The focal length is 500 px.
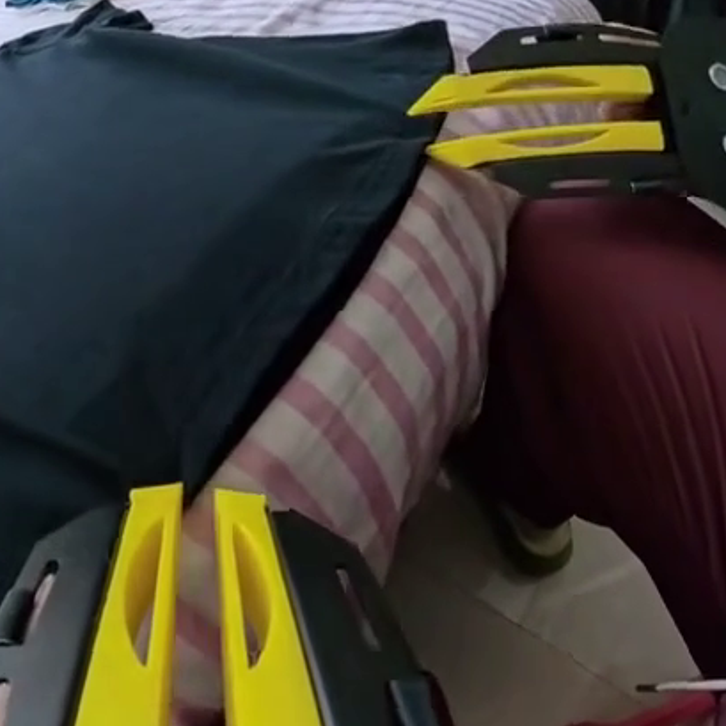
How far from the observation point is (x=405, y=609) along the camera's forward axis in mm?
1001

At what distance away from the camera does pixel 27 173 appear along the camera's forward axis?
46.5 centimetres

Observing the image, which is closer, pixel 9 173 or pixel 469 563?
pixel 9 173

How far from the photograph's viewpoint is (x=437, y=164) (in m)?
0.449

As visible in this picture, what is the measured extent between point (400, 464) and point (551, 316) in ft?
0.730

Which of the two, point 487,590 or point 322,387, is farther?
point 487,590

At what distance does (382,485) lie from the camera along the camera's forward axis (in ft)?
1.201

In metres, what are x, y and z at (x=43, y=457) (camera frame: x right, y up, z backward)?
(-0.198, -0.052, -0.266)

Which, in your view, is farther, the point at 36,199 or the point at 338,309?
the point at 36,199

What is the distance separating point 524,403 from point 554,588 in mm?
715

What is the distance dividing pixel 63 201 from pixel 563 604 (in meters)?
1.168

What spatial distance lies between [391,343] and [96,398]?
0.206 meters

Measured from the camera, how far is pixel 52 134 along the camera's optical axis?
514 millimetres

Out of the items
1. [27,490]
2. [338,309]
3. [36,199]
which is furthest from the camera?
[36,199]

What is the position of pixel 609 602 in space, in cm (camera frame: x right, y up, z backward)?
(59.8, -48.3, -102.7)

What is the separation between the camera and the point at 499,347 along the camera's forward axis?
54.5 cm

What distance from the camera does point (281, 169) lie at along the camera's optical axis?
0.416 metres

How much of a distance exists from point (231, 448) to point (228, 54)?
0.550 meters

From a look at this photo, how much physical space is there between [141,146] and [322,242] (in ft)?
0.837

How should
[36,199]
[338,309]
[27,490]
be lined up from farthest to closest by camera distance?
1. [36,199]
2. [338,309]
3. [27,490]

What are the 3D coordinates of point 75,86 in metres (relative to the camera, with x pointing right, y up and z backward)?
(-0.360, 0.422, -0.596)

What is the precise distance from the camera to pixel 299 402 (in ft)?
1.030

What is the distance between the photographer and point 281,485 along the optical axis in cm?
29.4
